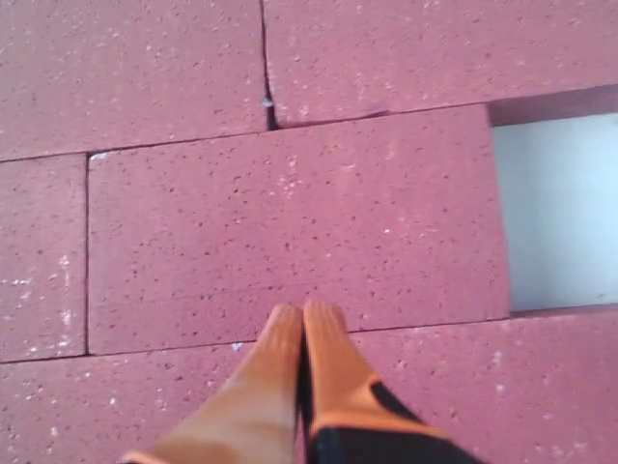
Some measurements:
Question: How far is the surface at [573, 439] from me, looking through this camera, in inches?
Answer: Roughly 9.6 in.

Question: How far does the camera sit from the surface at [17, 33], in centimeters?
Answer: Roughly 32.2 cm.

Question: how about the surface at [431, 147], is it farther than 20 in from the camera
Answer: No.

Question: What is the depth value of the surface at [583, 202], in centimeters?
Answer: Roughly 31.1 cm.

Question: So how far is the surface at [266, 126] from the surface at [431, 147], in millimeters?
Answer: Roughly 100 mm.

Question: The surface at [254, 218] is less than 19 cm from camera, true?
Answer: No.

